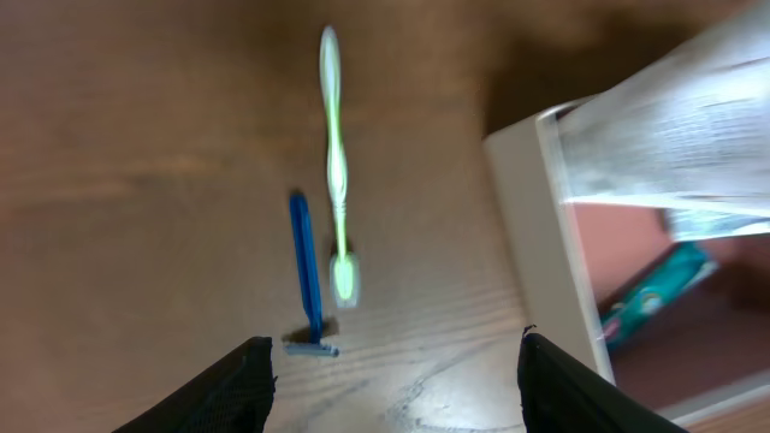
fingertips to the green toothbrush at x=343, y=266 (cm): 19.1
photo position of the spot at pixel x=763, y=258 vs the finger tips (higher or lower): higher
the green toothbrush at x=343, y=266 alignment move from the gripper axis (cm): 3.2 to the left, then 8.4 down
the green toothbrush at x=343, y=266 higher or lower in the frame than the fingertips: higher
